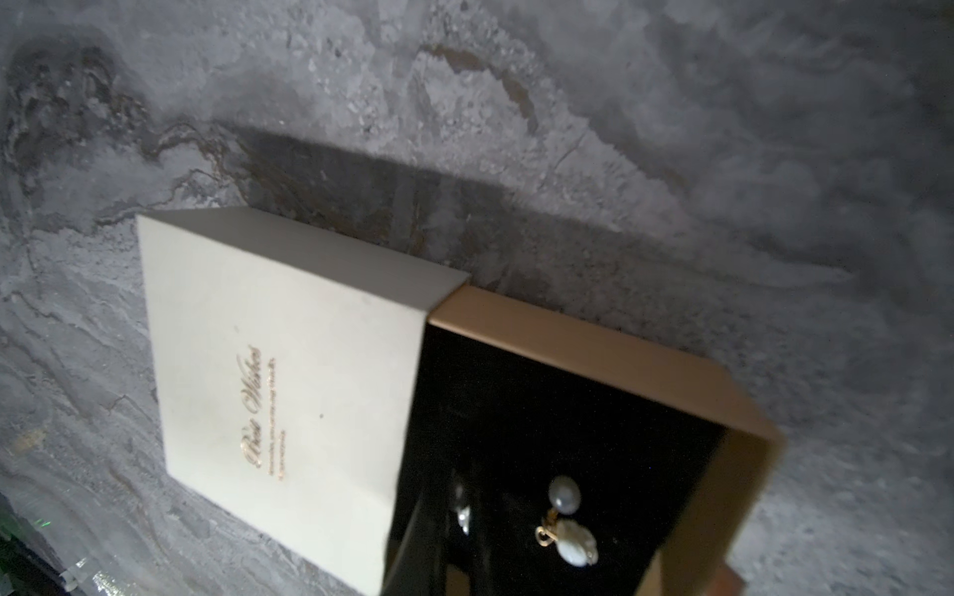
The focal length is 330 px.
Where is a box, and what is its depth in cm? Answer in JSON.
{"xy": [313, 334], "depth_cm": 8.4}
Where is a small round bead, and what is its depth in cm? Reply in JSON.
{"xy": [564, 491], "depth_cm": 9.8}
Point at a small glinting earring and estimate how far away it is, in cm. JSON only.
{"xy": [561, 530], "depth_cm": 9.9}
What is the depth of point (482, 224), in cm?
10.0
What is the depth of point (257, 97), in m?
0.114
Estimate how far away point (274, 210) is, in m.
0.123
